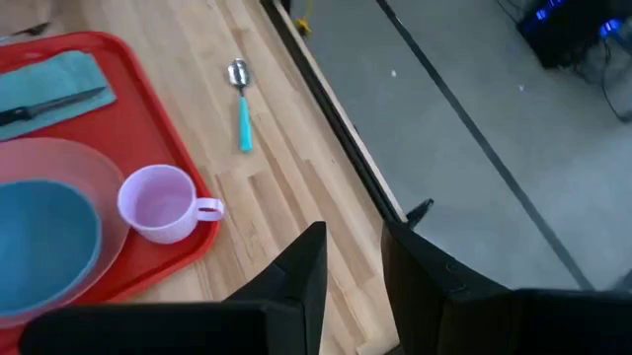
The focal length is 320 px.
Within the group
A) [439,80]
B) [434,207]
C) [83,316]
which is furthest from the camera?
[439,80]

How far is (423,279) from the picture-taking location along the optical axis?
69 millimetres

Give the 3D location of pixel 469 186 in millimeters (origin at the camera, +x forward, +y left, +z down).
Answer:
(1700, -783, 46)

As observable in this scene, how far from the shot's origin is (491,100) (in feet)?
6.687

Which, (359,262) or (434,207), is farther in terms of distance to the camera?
(434,207)

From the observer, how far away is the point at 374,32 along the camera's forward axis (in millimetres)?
2071

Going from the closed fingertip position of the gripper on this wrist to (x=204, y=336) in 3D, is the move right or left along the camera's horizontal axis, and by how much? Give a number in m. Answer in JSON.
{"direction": "left", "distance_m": 0.024}

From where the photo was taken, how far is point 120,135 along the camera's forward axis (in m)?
0.501

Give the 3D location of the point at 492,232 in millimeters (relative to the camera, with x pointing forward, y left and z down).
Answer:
(1606, -855, 272)

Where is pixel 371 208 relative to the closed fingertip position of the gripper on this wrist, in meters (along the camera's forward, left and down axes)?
(0.441, -0.075, 0.033)

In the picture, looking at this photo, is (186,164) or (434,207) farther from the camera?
(434,207)

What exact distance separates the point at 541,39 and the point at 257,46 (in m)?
2.507

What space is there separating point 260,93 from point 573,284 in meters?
1.809

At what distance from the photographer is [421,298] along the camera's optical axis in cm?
7.0

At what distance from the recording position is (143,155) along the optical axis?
497 mm

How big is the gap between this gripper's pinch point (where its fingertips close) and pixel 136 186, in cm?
38.4

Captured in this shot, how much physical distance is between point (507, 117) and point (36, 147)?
2230 millimetres

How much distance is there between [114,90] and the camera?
0.531m

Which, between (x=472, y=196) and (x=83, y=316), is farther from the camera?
(x=472, y=196)

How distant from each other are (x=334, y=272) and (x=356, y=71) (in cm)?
160.0

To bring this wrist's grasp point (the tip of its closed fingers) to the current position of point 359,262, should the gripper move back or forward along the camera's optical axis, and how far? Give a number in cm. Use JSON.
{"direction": "forward", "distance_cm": 39.6}

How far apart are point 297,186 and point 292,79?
23.2cm

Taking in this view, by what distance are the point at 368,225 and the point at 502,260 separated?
132.7cm

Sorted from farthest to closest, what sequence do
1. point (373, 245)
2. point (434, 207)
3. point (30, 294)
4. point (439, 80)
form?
point (439, 80) → point (434, 207) → point (373, 245) → point (30, 294)

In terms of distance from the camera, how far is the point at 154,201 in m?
0.452

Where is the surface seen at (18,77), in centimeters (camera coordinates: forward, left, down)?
(49.7, 47.4, -15.7)

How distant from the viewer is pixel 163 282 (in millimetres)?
431
